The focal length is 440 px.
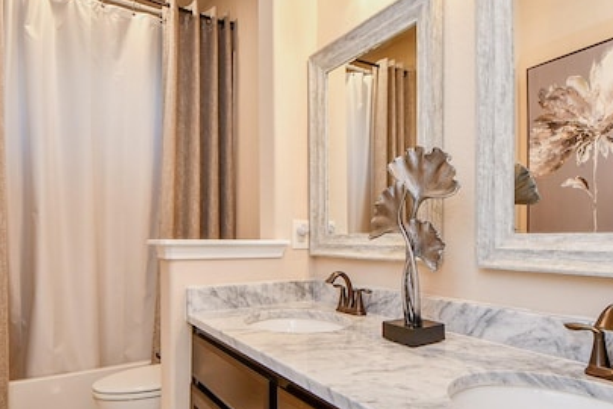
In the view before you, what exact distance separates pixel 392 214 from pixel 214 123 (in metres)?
1.48

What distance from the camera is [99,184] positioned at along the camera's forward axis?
250 cm

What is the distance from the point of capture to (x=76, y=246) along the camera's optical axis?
2403mm

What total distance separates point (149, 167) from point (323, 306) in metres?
1.37

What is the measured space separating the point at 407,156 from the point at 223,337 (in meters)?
0.75

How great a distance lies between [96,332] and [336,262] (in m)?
1.44

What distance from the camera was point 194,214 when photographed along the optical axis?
2.47 m

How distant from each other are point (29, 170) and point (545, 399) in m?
2.46

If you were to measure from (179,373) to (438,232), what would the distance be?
1.08 metres

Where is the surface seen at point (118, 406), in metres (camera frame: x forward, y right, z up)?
(1.92, -0.80, -0.87)

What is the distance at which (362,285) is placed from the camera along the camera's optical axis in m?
1.66

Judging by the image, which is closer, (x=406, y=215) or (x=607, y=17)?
(x=607, y=17)

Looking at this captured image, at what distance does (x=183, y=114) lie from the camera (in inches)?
100

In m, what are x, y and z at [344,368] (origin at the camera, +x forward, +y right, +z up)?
(0.92, 0.08, -0.35)

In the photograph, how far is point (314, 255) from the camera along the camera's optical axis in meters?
1.96

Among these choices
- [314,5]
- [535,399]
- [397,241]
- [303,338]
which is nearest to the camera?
[535,399]

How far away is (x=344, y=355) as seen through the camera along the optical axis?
1.04 meters

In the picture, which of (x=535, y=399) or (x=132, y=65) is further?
(x=132, y=65)

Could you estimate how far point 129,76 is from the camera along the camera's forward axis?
257 cm

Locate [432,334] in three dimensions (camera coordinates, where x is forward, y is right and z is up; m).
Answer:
(1.12, 0.34, -0.35)

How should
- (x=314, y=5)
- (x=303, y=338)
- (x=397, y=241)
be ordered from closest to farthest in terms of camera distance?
1. (x=303, y=338)
2. (x=397, y=241)
3. (x=314, y=5)

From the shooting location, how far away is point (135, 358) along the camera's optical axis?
2.53m
